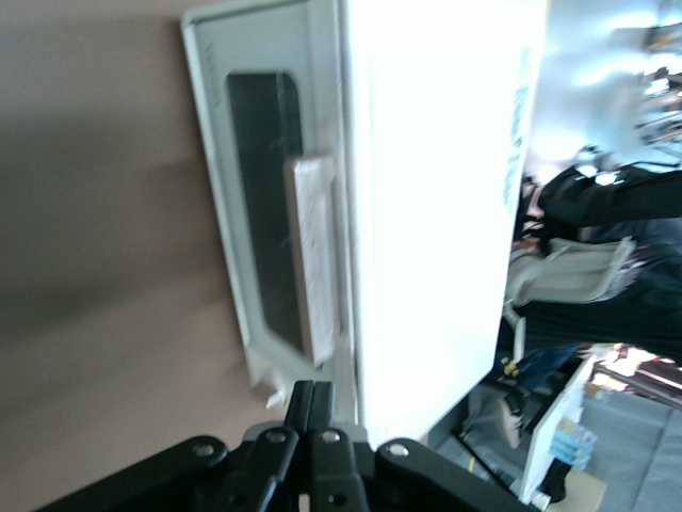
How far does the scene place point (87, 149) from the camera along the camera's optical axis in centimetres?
30.4

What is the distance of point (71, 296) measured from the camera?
12.75 inches

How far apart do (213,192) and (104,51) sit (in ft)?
0.447

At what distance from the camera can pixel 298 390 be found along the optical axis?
140 millimetres

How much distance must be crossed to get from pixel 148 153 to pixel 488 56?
269 mm

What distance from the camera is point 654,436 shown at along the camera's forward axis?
80.27 inches

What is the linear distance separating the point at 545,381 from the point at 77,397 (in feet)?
6.606

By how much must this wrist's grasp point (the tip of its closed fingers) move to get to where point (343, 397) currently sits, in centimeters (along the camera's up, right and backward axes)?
(-5.2, 0.8, -15.1)

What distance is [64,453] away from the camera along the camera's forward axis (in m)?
0.357

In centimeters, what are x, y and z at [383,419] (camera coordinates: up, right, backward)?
(-12.6, 2.9, -31.7)

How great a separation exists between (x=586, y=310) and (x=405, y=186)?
61.55 inches

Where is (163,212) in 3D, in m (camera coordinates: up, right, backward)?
(0.038, -0.159, -0.358)

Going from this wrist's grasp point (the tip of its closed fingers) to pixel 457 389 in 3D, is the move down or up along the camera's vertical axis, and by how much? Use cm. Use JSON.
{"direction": "down", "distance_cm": 7.8}

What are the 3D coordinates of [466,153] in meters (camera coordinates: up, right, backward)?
(0.072, 0.083, -0.284)

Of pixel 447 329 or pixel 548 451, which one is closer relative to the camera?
pixel 447 329

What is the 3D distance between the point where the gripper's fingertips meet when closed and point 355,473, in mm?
68

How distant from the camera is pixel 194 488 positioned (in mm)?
95

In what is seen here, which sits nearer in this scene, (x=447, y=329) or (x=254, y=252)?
(x=447, y=329)

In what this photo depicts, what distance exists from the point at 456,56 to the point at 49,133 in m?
0.279

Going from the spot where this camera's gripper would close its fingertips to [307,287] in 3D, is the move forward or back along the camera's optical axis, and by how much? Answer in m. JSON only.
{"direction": "forward", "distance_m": 0.087}

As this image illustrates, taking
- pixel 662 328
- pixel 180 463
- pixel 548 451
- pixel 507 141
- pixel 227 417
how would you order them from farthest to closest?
pixel 548 451
pixel 662 328
pixel 227 417
pixel 507 141
pixel 180 463

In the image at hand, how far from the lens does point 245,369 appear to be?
0.477 m

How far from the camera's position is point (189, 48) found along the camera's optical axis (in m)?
0.300

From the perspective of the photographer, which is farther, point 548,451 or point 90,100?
point 548,451

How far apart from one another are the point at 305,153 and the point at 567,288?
1.477 m

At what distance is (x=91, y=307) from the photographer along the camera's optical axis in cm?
33.7

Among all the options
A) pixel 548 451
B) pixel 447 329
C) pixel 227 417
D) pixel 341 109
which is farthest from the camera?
pixel 548 451
